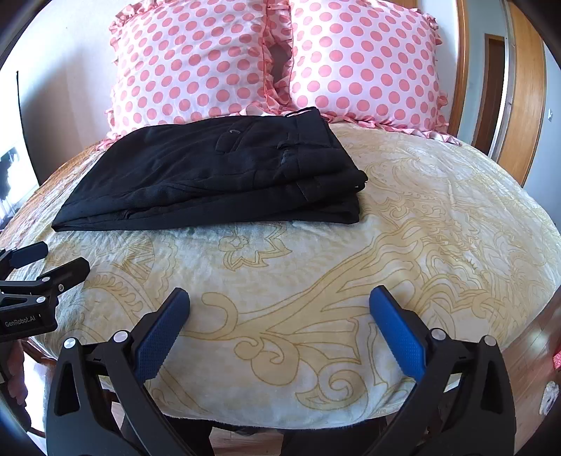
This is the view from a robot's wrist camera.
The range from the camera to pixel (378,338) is 0.09 meters.
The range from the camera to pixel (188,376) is 0.08 meters.
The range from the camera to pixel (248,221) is 0.16 meters.
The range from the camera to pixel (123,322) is 0.09 meters.
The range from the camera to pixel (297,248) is 0.14 meters.
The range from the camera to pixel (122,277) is 0.12 meters.
